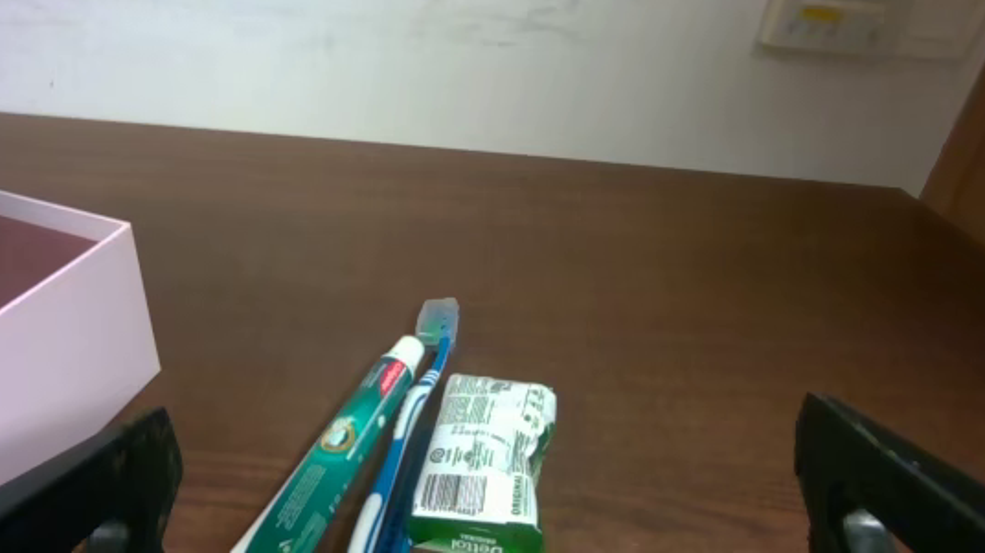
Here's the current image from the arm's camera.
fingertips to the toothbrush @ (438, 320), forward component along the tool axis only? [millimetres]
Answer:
The toothbrush @ (438, 320): 232mm.
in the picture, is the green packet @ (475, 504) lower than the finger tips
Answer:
Yes.
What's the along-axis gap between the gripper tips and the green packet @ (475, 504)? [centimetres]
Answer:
Roughly 9.6cm ahead of the tips.
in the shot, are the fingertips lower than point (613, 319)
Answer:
Yes.
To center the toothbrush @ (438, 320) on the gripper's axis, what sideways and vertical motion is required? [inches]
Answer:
Move the gripper 0.7in to the left and 5.3in down.
